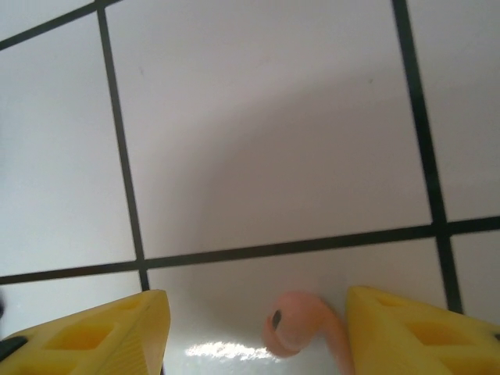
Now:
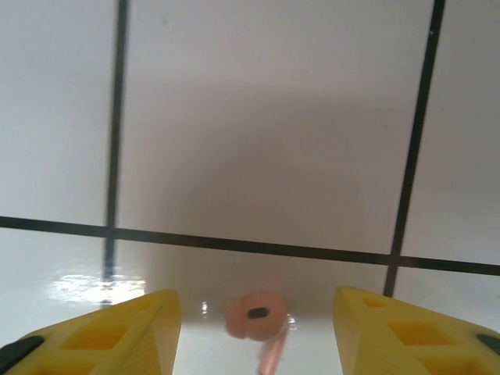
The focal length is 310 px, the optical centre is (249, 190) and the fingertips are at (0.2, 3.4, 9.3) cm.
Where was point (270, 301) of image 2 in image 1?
[289, 301]
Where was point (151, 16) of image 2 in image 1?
[131, 71]
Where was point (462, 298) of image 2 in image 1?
out of view
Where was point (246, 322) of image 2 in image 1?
[276, 328]
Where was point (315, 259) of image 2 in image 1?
[349, 248]
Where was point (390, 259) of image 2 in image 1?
[436, 229]
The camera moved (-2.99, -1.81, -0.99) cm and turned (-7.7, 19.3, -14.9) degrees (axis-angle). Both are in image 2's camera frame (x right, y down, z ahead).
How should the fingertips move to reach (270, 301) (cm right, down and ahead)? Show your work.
Same point in image 1: (289, 301)
Lens distortion: small
Corrected for the turn = (289, 301) rotated by (7.7, -19.3, 14.9) degrees = (160, 251)
Disparity in x = 160 − 270 = -110 px
Pixels from centre = 160 − 249 = -89 px
Depth = (focal length × move right − pixels from centre × move ahead) ÷ disparity = (310 × (-2.99) − (-89) × (-0.99)) ÷ (-110) = (-926.9 − 88.11) ÷ (-110) = -1015.01 ÷ (-110) = 9.2 cm
Right of the camera = (x − centre x) × depth ÷ focal length = (270 − 249) × 9.2 ÷ 310 = 0.6 cm
Down from the camera = (y − centre y) × depth ÷ focal length = (301 − 190) × 9.2 ÷ 310 = 3.3 cm
From the fingertips = (right, down, depth) − fingertips = (0.6, 3.3, 9.2) − (0.2, 3.4, 9.3) = (0.4, -0.1, -0.1) cm
Would closing now pinch that exact spot? yes
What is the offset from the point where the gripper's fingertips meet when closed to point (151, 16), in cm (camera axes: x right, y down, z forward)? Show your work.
Same point in image 1: (131, 71)
Lens distortion: small
Corrected for the turn = (131, 71) rotated by (7.7, -19.3, 14.9) degrees = (28, -62)
Disparity in x = 28 − 151 = -123 px
Pixels from centre = 28 − 249 = -221 px
Depth = (focal length × move right − pixels from centre × move ahead) ÷ disparity = (310 × (-2.99) − (-221) × (-0.99)) ÷ (-123) = (-926.9 − 218.79) ÷ (-123) = -1145.69 ÷ (-123) = 9.3 cm
Right of the camera = (x − centre x) × depth ÷ focal length = (151 − 249) × 9.3 ÷ 310 = -2.9 cm
Down from the camera = (y − centre y) × depth ÷ focal length = (16 − 190) × 9.3 ÷ 310 = -5.2 cm
From the fingertips = (right, down, depth) − fingertips = (-2.9, -5.2, 9.3) − (0.2, 3.4, 9.3) = (-3.1, -8.6, 0.0) cm
Would closing now pinch that exact spot? no
